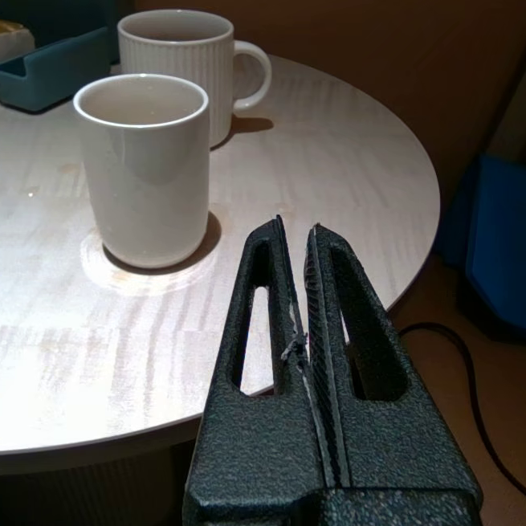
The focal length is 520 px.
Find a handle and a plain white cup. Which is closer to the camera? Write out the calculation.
Handle: pixel (267, 76), depth ~ 45.2 cm
Plain white cup: pixel (144, 169), depth ~ 26.6 cm
Depths: 26.6 < 45.2
Answer: plain white cup
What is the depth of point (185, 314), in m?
0.30
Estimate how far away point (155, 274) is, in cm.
32.7
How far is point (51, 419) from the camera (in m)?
0.24
